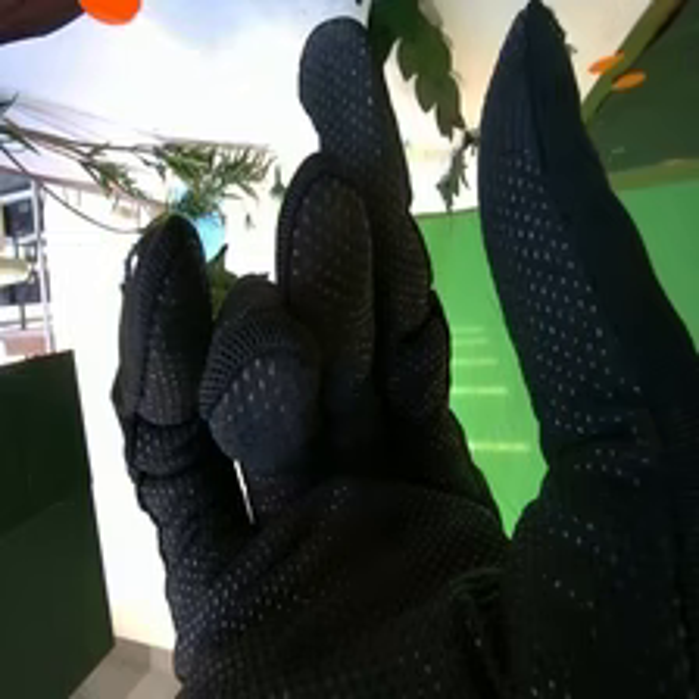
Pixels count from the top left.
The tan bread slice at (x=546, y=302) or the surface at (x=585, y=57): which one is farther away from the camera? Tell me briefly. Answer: I don't see any tan bread slice in this image.
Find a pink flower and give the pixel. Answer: This image doesn't seem to have a pink flower in it.
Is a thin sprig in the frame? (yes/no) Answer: Yes
